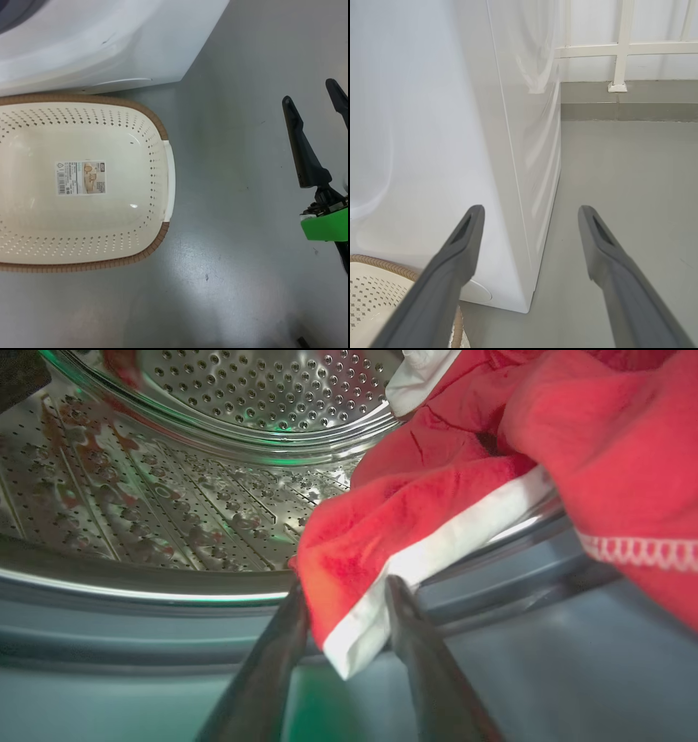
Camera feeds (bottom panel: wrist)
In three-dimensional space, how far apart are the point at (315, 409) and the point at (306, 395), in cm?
1.8 cm

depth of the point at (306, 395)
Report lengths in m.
0.307 m

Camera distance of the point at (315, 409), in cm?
31.6 cm

